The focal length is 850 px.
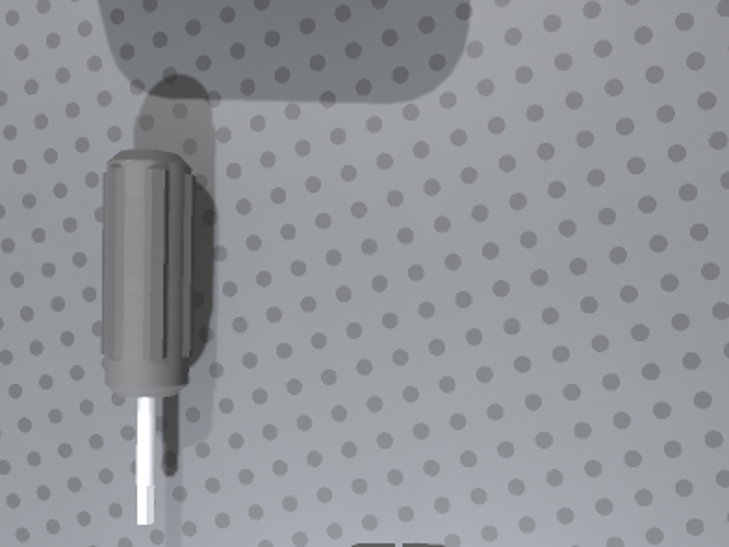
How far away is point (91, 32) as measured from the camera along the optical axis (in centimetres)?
23.3

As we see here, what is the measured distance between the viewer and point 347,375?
0.706ft

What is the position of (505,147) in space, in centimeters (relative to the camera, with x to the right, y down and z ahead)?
(3.5, -3.1, 20.8)

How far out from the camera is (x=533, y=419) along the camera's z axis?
0.205 metres

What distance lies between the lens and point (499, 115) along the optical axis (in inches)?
8.21

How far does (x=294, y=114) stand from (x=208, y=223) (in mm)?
36

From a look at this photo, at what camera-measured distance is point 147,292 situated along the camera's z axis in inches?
8.10

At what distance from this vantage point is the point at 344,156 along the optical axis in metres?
0.217

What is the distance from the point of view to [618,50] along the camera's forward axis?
0.203m

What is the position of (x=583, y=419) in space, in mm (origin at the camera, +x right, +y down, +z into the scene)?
(53, 36, 202)

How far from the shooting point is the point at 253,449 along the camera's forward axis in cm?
22.1
